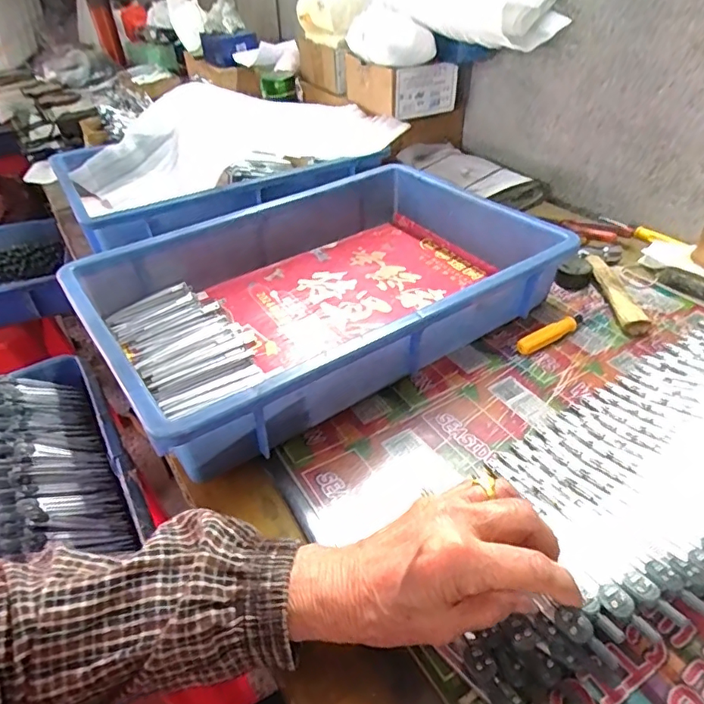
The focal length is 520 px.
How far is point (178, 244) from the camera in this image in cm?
55.2

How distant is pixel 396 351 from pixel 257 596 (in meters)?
0.22

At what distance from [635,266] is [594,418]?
0.28m

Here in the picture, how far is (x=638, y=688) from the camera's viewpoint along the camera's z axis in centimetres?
27.7

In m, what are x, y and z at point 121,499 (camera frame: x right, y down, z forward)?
(-0.246, 0.157, 0.553)

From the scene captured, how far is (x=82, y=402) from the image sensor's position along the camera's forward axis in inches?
25.83

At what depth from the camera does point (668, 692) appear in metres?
0.28

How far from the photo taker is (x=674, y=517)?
0.32 metres

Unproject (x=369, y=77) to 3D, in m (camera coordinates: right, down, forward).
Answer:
(0.026, -0.408, 0.775)

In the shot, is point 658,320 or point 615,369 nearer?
point 615,369

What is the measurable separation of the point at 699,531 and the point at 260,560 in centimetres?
25.9

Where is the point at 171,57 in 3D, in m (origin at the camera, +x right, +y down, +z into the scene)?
(-0.451, -0.736, 1.298)

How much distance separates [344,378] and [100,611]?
21.6cm

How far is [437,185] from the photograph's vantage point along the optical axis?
632 millimetres

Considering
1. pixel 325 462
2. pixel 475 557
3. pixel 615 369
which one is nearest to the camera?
pixel 475 557

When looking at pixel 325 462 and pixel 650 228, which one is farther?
pixel 650 228

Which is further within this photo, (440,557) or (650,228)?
(650,228)

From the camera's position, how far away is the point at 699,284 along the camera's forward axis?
0.55 meters

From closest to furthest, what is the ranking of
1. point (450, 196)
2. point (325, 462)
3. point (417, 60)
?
point (325, 462), point (450, 196), point (417, 60)

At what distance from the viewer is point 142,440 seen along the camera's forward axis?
1.27m

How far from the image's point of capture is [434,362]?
0.48 metres

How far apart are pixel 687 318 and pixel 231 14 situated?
1015mm

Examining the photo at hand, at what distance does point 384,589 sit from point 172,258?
0.43 metres
